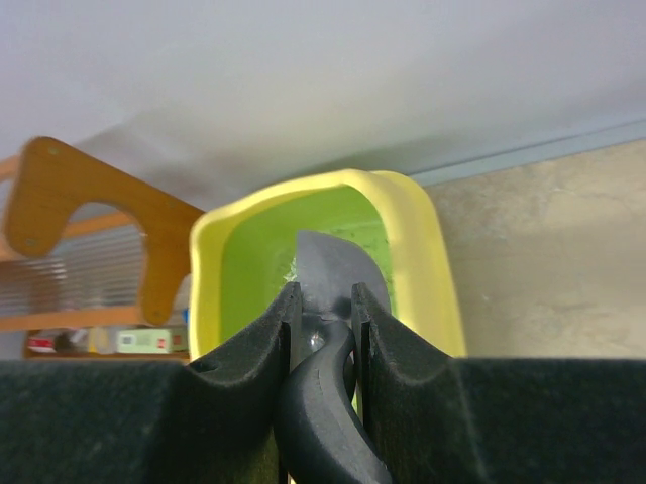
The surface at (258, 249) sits 54 cm from the camera.
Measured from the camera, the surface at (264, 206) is 45 cm away.
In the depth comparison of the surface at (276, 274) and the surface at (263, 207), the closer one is the surface at (263, 207).
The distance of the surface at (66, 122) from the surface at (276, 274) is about 30 cm.
